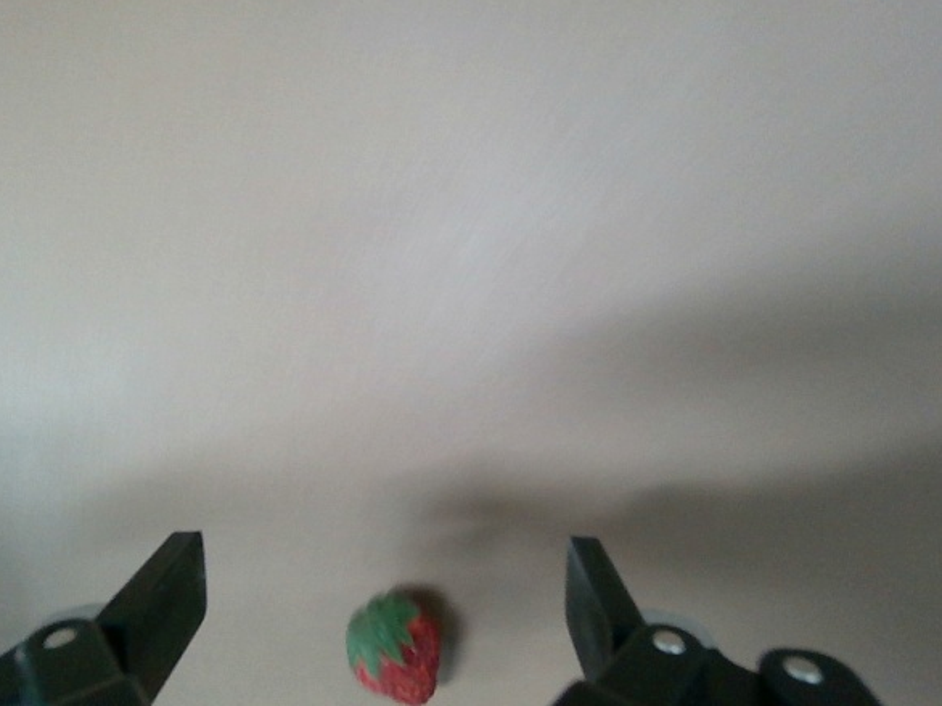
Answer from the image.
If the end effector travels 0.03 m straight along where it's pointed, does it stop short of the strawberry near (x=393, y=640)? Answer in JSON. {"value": true}
